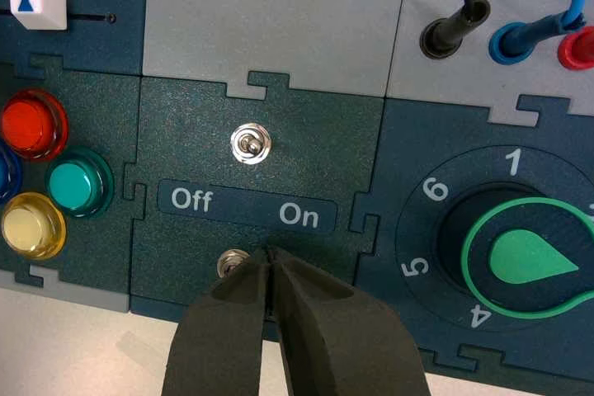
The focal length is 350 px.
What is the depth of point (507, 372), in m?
0.142
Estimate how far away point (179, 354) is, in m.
0.070
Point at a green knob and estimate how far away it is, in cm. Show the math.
Position in the image: (529, 256)
Edges: (529, 198), (529, 318)
Span in pixels = 318 - 198 = 120 px
Physical span ≈ 4.0 cm
Distance = focal length * physical span / span in pixels = 350 * 4.0 / 120 = 11.7 cm
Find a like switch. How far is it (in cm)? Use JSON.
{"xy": [250, 144], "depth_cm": 14.4}
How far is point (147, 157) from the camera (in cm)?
15.3
